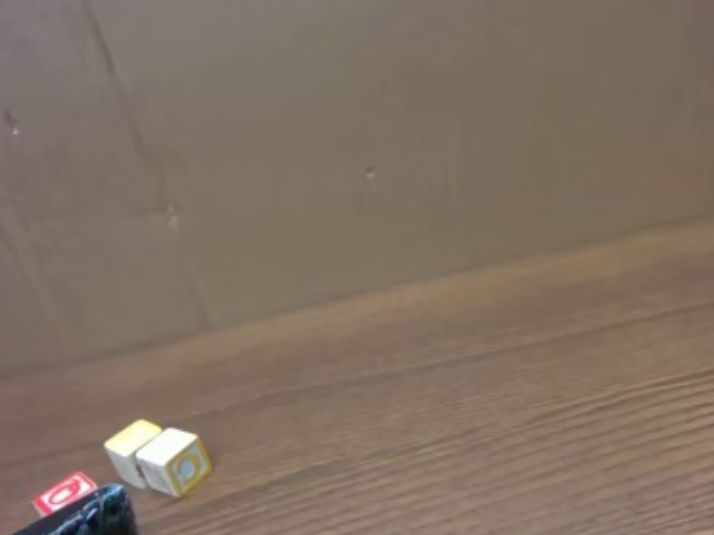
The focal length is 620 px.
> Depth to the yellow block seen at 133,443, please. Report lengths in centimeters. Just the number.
43.3
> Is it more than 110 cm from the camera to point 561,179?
No
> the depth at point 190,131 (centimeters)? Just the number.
58.7
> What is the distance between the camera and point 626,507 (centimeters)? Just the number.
30.7
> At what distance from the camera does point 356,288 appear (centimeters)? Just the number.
64.3
